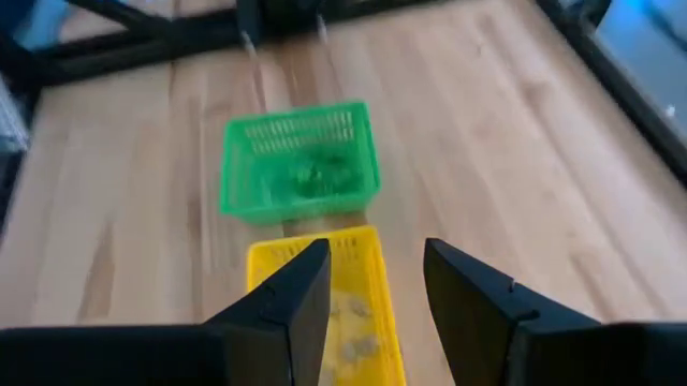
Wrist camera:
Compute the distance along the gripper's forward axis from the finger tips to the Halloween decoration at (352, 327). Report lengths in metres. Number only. 0.155
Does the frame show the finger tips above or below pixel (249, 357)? above
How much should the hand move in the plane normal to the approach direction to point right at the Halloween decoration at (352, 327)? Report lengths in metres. left: 0.009 / down: 0.169
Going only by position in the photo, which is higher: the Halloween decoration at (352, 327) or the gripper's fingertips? the gripper's fingertips
